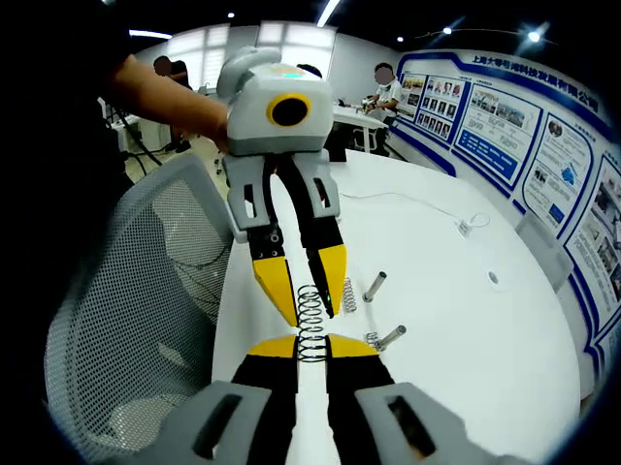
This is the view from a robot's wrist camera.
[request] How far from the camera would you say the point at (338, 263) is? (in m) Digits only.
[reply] 0.136
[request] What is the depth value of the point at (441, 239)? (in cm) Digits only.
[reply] 43.7
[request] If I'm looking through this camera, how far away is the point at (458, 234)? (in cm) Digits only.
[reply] 47.5
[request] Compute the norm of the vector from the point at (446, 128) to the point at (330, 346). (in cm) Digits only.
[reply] 336.1
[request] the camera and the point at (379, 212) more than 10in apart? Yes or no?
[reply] Yes
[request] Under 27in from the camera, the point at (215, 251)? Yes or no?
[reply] Yes
